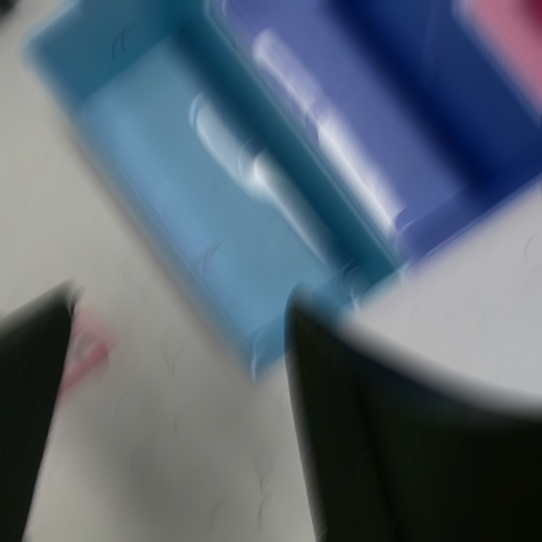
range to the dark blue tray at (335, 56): 25.5 cm
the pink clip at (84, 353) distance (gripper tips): 12.9 cm
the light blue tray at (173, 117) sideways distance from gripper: 0.8 cm to the left
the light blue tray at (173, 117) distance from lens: 26.5 cm
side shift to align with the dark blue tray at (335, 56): 7.7 cm to the right
